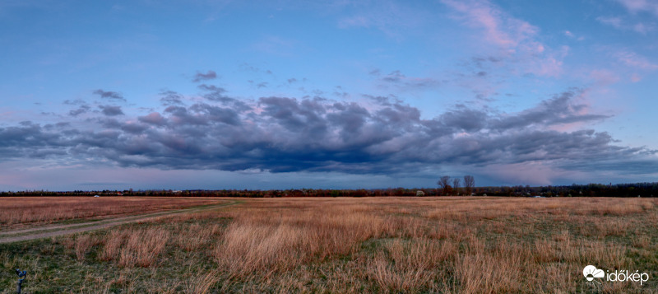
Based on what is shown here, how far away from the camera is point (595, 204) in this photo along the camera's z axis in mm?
34562

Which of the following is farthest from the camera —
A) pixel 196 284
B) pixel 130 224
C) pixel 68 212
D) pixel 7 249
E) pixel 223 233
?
pixel 68 212

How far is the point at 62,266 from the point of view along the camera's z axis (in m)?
10.5

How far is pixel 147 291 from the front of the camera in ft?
27.1

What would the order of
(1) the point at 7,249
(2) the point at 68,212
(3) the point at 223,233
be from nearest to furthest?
(1) the point at 7,249 → (3) the point at 223,233 → (2) the point at 68,212

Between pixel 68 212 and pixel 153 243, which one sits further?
pixel 68 212

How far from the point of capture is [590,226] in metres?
18.3

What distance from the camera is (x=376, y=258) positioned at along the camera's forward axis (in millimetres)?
11141

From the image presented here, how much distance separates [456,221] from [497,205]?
52.7ft

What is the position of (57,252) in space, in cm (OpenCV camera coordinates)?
(-1029, 400, 1250)

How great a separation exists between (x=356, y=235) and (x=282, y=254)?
509cm

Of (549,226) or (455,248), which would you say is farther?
(549,226)

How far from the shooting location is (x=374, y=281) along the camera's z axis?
9070 millimetres

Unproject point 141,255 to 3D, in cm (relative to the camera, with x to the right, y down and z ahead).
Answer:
(-653, 377, 1144)

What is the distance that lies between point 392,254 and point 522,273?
3.93 m

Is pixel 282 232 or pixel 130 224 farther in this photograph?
pixel 130 224

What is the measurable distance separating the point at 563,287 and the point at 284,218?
18499 mm

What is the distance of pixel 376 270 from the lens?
31.1ft

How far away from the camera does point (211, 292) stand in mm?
8242

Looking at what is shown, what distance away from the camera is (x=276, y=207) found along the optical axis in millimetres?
41750

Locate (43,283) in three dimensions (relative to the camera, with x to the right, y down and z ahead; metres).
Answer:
(-7.57, 3.62, 8.72)

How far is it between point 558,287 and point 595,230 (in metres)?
12.2

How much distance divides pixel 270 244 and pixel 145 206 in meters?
41.7
